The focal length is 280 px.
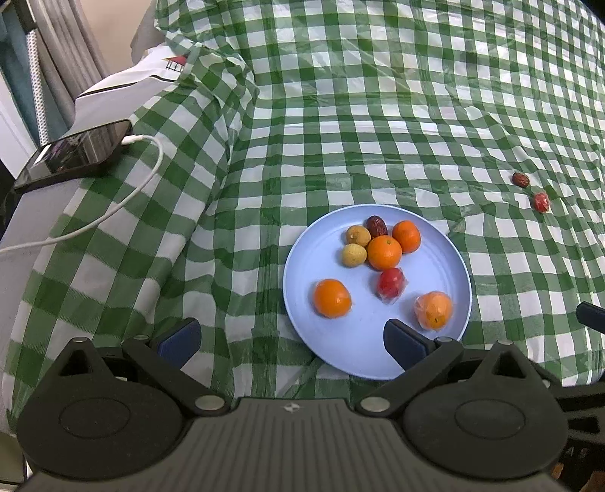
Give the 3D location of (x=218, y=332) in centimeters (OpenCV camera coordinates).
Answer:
(-6.7, 7.2, 23.8)

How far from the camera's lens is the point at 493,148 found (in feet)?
1.306

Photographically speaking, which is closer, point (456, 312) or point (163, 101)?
point (456, 312)

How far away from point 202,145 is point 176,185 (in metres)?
0.085

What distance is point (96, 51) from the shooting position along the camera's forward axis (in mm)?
549

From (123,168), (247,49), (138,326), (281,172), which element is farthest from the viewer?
(247,49)

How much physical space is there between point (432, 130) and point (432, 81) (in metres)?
0.135

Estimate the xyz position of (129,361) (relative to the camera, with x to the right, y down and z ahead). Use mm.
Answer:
(-54, 36, 76)

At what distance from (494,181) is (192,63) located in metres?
0.487

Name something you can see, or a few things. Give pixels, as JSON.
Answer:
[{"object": "cable", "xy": [125, 197]}]

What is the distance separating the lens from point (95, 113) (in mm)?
283

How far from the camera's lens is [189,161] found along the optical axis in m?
0.308

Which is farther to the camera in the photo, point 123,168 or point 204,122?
point 204,122

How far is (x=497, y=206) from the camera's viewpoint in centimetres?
33.1

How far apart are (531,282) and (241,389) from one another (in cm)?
36.3

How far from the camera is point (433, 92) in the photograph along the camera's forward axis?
17.81 inches

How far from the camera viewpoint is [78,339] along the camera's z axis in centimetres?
7.6

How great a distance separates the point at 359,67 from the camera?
45.1 centimetres
